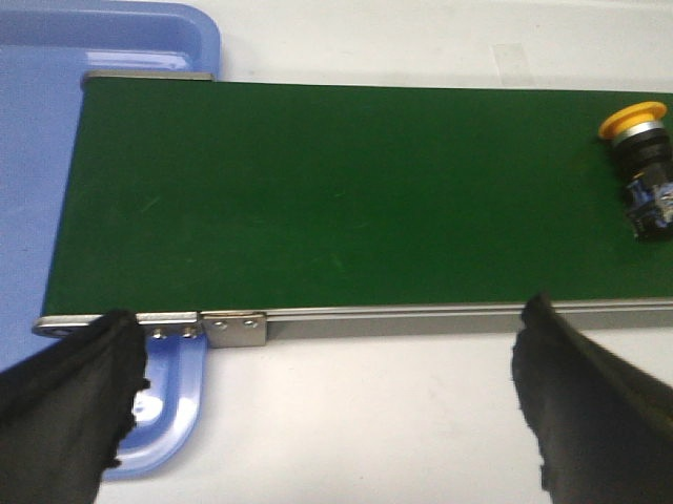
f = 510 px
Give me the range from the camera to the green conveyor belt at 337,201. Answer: 305 millimetres
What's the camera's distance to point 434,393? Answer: 334 millimetres
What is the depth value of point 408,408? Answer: 328 millimetres
